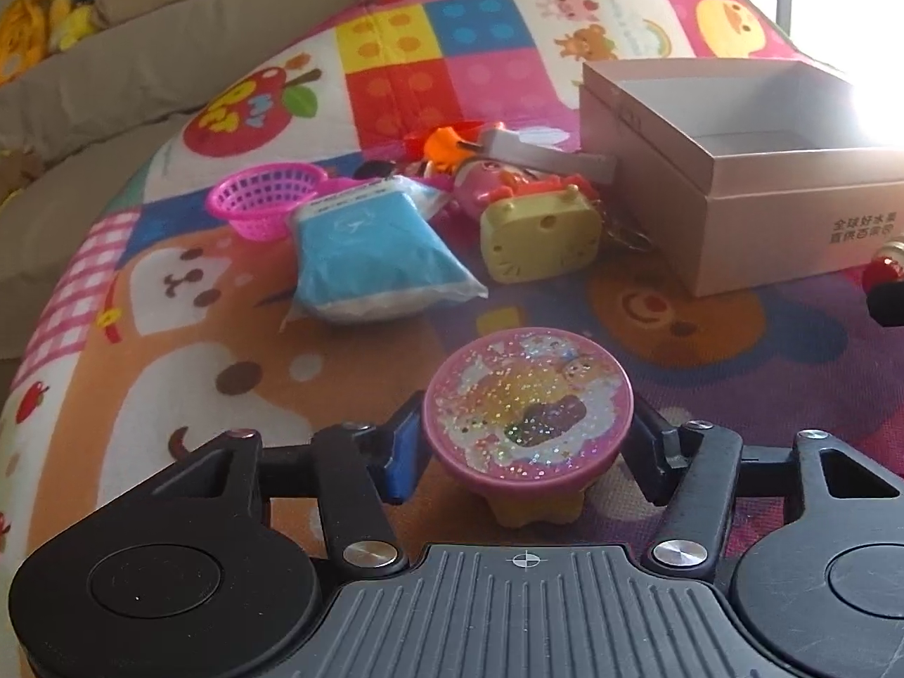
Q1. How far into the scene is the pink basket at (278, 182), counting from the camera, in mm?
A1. 338

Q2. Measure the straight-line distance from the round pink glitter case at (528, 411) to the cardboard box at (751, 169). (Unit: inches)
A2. 5.7

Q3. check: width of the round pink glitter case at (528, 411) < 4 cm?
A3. no

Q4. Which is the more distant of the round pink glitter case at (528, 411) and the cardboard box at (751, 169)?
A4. cardboard box

